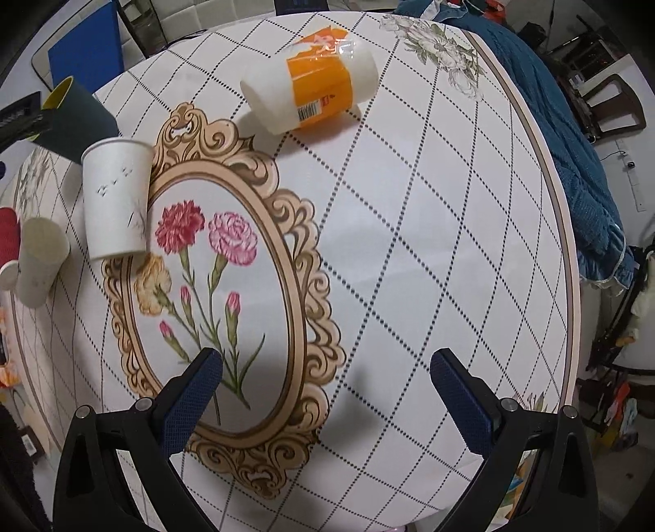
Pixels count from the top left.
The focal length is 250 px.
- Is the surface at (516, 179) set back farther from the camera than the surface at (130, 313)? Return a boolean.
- true
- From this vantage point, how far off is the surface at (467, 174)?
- 7.9in
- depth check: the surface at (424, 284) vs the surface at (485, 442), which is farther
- the surface at (424, 284)
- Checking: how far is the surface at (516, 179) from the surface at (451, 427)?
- 10.8in
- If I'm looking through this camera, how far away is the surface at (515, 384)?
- 8.1in
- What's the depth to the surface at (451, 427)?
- 7.9in
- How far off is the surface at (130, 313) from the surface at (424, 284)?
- 10.3in
